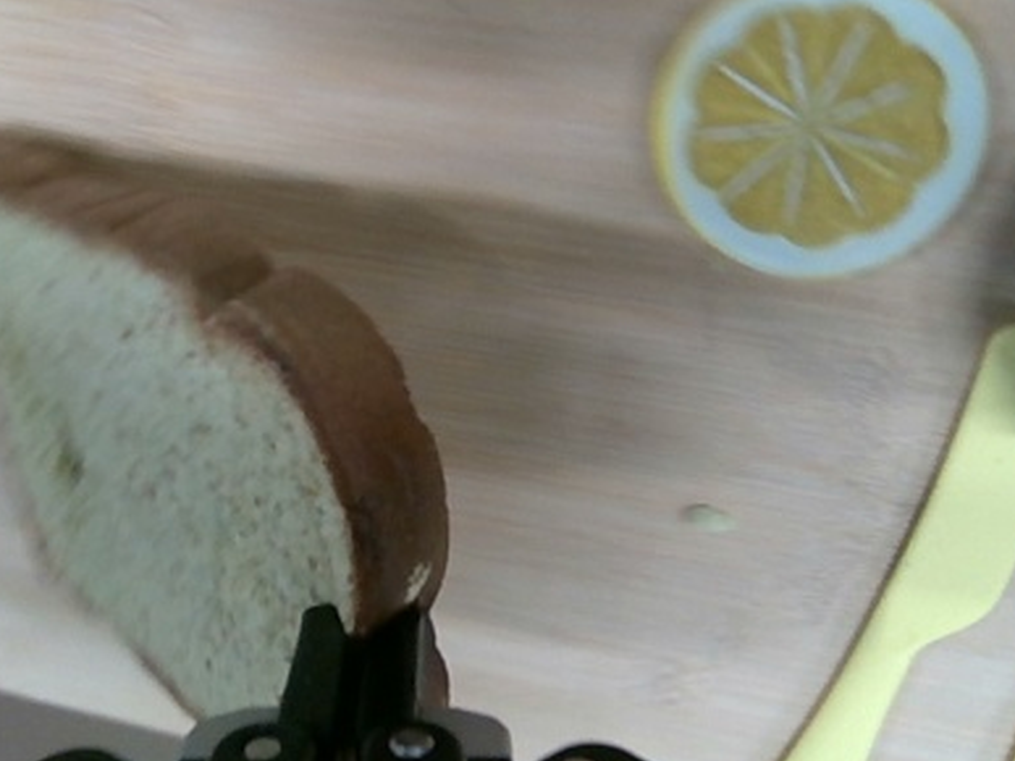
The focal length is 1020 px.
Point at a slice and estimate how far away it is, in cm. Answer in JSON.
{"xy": [819, 108], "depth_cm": 18.5}
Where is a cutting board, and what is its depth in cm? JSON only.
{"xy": [405, 87], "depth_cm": 20.4}
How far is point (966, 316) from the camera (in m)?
0.198
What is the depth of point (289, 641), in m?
0.165
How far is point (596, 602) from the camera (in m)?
0.246
